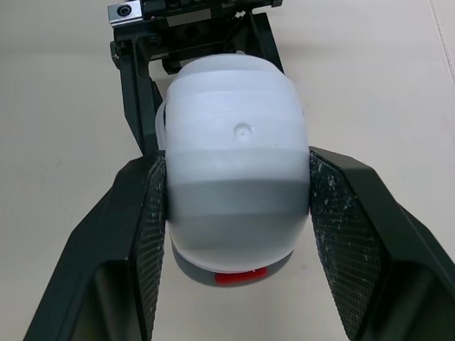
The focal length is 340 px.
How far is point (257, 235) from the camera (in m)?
0.09
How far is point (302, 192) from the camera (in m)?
0.09
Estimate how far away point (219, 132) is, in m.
0.09
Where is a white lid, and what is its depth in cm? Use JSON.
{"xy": [232, 125], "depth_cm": 8.8}
